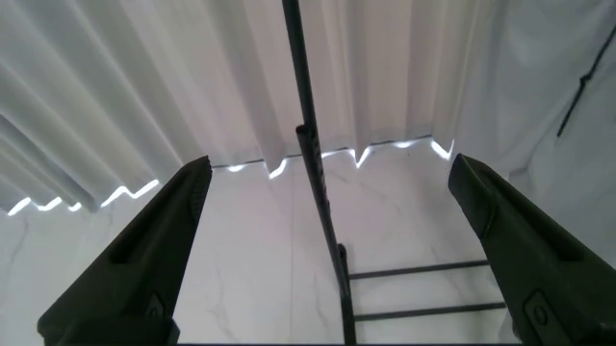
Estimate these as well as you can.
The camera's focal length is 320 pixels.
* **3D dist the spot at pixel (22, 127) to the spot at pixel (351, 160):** 1.41 meters
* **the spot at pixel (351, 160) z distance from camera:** 1.50 meters
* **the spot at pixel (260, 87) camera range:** 1.28 meters
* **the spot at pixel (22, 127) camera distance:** 1.28 meters
